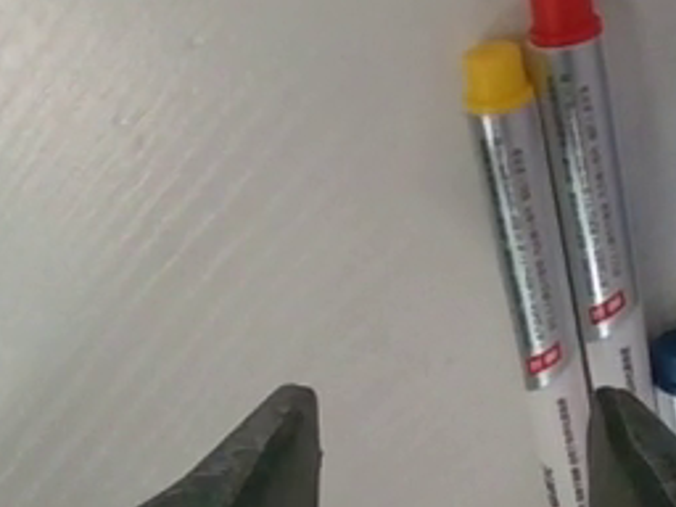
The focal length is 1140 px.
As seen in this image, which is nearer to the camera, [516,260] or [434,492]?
[516,260]

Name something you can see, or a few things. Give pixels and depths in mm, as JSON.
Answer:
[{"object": "yellow-ended pen", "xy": [518, 238], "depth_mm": 177}]

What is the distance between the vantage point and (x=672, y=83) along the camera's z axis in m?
0.168

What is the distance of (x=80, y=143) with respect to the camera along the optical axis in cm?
18.1

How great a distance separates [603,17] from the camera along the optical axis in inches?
6.46

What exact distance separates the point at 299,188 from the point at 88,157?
3.3 cm

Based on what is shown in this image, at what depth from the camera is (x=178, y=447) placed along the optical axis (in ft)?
0.686

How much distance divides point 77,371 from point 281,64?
68 millimetres

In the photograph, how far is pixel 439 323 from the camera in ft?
0.632

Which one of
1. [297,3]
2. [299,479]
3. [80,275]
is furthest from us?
[80,275]

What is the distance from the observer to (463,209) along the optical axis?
18.2 centimetres

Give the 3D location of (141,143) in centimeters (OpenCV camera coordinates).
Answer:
(-3.0, -1.7, 18.0)

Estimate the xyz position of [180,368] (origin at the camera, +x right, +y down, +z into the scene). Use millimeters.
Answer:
(-26, 20, 201)

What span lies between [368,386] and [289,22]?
6.6 centimetres

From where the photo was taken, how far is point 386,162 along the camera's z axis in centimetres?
17.8

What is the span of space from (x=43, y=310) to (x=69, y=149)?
1.20 inches

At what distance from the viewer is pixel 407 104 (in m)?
0.173
